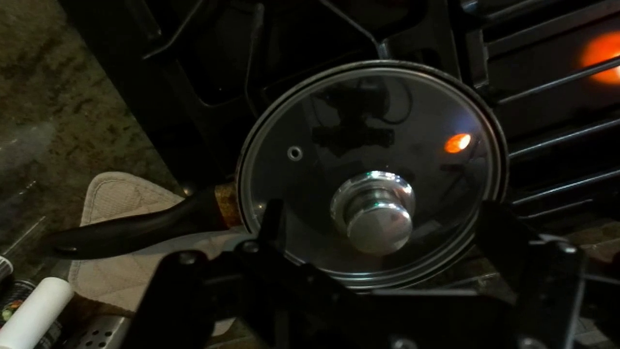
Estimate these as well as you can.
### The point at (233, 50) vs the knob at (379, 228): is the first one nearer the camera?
No.

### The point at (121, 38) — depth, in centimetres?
The point at (121, 38) sits about 29.9 centimetres away.

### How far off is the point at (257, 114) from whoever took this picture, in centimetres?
Close to 27.1 centimetres.

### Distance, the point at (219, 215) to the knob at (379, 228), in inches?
The distance is about 4.7 inches.

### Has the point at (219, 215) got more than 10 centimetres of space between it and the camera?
Yes.

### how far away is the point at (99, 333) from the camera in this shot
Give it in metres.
Around 0.442 metres.

